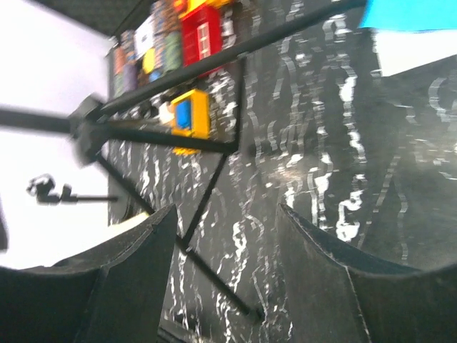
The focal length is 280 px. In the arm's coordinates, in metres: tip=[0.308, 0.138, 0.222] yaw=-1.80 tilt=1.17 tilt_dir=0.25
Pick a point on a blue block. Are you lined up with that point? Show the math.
Blue block: at (183, 107)
Spot straight below the gripper: (374, 206)
Offset right in the picture ≈ -0.295 m
Offset up in the picture ≈ 0.168 m
Picture right, in the arm's axes = (cos(yaw), sin(yaw)) = (cos(-1.80), sin(-1.80)) = (-0.227, -0.974)
Picture up, in the arm's axes = (-sin(yaw), cos(yaw)) = (0.974, -0.227)
Move = offset right × picture right + offset up × picture up = -0.295 × (-0.227, -0.974) + 0.168 × (0.974, -0.227) = (0.231, 0.249) m
New position = tip + move = (0.308, 0.138) + (0.231, 0.249) = (0.539, 0.387) m
Distance to move = √(0.231² + 0.249²) = 0.340 m
Lined up (within 0.02 m)? 0.340 ≥ 0.02, so no
